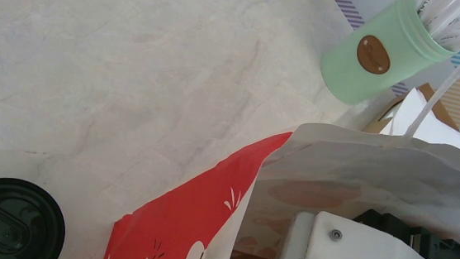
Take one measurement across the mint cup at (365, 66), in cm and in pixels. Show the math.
Real size ~ 15.1 cm
Edges: (331, 90), (424, 27)
Size in pixels = sqrt((424 - 331)**2 + (90 - 27)**2) = 112 px
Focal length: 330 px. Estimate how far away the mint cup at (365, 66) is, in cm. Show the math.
Depth = focal length * real size / size in pixels = 330 * 15.1 / 112 = 44.5 cm
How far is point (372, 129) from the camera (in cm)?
50.8
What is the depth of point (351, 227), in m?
0.156
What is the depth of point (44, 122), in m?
0.321
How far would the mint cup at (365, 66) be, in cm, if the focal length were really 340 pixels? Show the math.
Depth = focal length * real size / size in pixels = 340 * 15.1 / 112 = 45.8 cm
